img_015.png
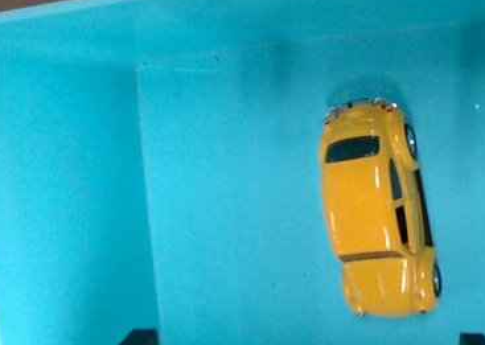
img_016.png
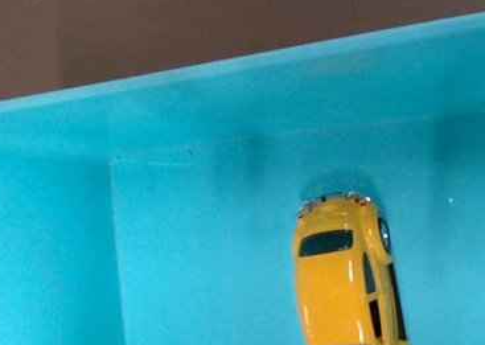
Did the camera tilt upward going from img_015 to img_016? yes
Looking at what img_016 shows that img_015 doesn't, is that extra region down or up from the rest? up
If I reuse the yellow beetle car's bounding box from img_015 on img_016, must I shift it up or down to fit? down
